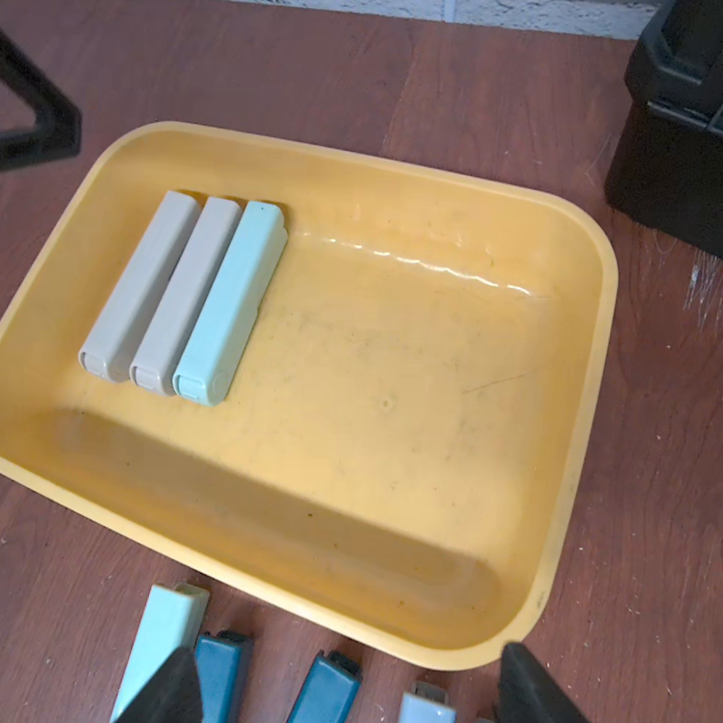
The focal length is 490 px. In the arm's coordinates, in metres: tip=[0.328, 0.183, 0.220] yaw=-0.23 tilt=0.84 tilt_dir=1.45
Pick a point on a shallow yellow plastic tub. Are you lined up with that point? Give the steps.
Shallow yellow plastic tub: pixel (368, 491)
Going straight down, the gripper lands at: (394, 635)
Offset right in the picture ≈ -0.019 m
Offset up in the picture ≈ 0.075 m
Picture right, in the arm's axes = (cos(yaw), sin(yaw)) = (cos(-0.23), sin(-0.23)) = (0.974, -0.228)
Picture up, in the arm's axes = (-sin(yaw), cos(yaw)) = (0.228, 0.974)
Move = offset right * picture right + offset up * picture up = -0.019 * (0.974, -0.228) + 0.075 * (0.228, 0.974) = (-0.001, 0.077) m
Target = tip + move = (0.328, 0.183) + (-0.001, 0.077) = (0.327, 0.260) m
Length of the move = sqrt((-0.001)^2 + 0.077^2) = 0.077 m
Lined up (within 0.02 m)? 0.077 >= 0.02, so no
